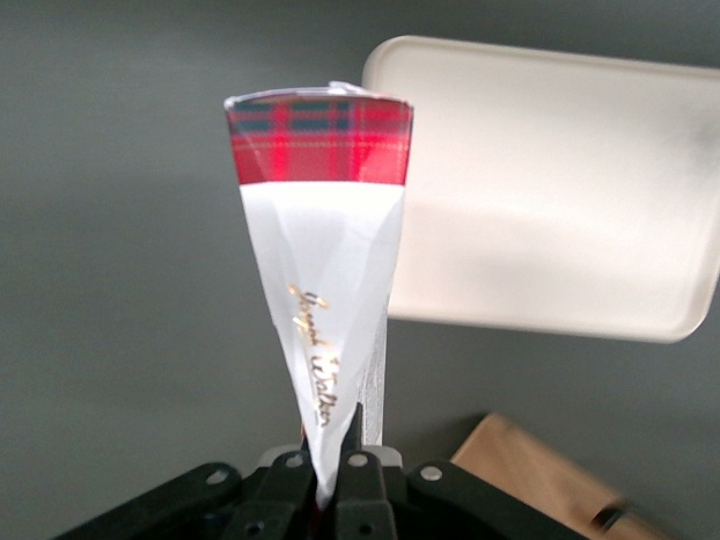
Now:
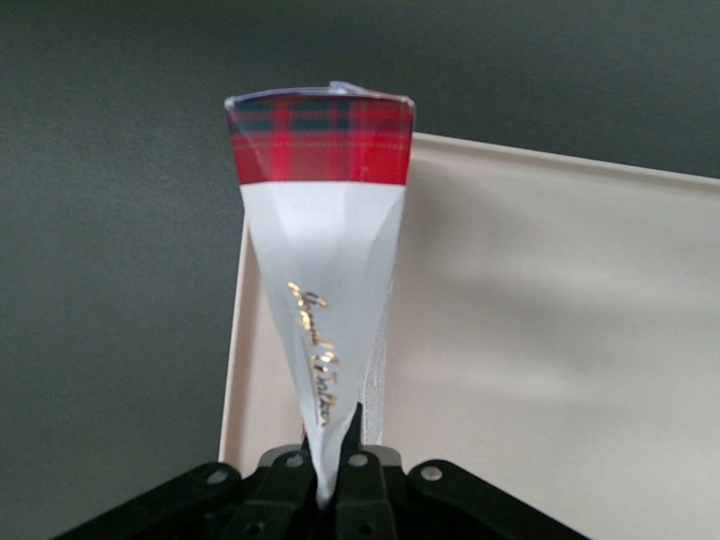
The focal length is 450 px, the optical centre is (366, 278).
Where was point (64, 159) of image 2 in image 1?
[266, 65]
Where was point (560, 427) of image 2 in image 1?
[539, 207]
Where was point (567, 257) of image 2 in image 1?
[542, 110]
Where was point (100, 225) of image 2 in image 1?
hidden
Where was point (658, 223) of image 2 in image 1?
[592, 87]
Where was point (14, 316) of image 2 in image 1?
hidden
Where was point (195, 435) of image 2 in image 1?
hidden
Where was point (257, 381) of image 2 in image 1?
hidden
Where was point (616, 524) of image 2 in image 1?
[570, 262]
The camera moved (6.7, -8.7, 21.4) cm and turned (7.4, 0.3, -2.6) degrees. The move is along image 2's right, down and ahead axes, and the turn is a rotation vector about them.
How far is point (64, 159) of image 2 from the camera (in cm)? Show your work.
In image 1: (266, 65)
Lens distortion: small
With the camera's turn undone = (266, 65) rotated by (-7.4, -0.3, 2.6) degrees = (277, 128)
Disparity in x = 277 - 64 = 213 px
Pixels from centre = 277 - 366 = -89 px
Depth = (focal length · move right - pixels from centre · move ahead) / disparity = (450 · 6.7 - (-89) · 21.4) / 213 = (3015 - (-1904.6)) / 213 = 4919.6 / 213 = 23.1 cm
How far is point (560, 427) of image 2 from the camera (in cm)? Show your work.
In image 1: (539, 207)
Lens distortion: small
With the camera's turn undone = (539, 207) rotated by (-7.4, -0.3, 2.6) degrees = (536, 273)
Disparity in y = 273 - 427 = -154 px
Pixels from centre = 273 - 278 = -5 px
Depth = (focal length · move down - pixels from centre · move ahead) / disparity = (450 · (-8.7) - (-5) · 21.4) / (-154) = (-3915 - (-107)) / (-154) = -3808 / (-154) = 24.7 cm
